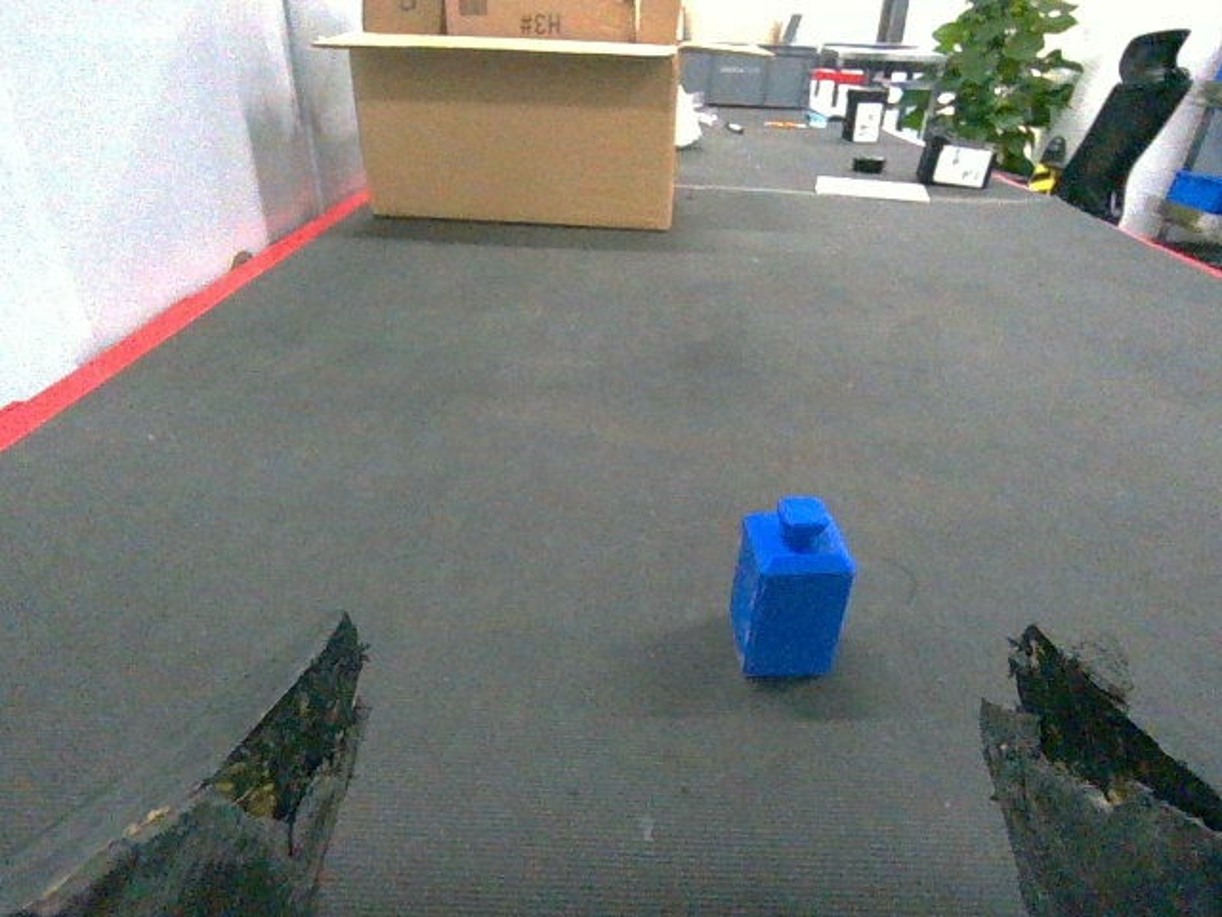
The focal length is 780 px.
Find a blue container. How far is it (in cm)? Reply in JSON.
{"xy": [795, 572], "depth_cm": 35.5}
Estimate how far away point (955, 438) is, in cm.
62.5
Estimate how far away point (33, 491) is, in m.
0.52
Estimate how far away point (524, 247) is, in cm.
106.3
